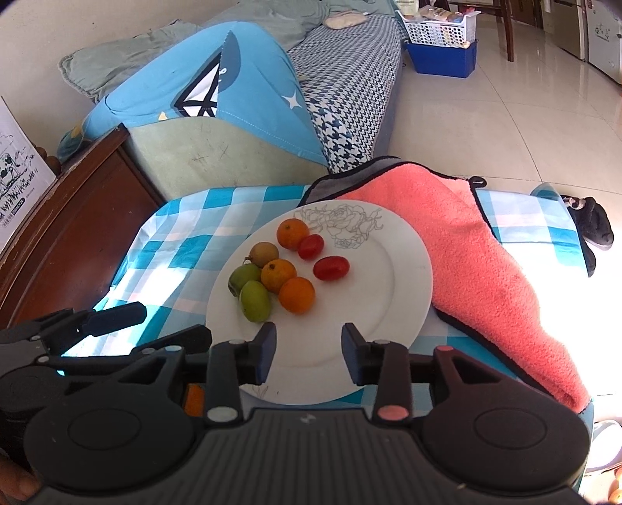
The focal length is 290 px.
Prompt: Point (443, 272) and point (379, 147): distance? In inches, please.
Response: About 22.7in.

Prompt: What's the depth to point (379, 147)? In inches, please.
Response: About 27.0in.

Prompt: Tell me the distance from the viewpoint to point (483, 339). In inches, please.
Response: About 6.8in.

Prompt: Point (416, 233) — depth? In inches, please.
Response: About 9.2in.

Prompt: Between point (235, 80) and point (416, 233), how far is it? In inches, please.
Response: About 10.1in.

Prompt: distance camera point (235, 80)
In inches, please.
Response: About 10.9in.

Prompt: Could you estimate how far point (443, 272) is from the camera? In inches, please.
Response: About 7.9in.

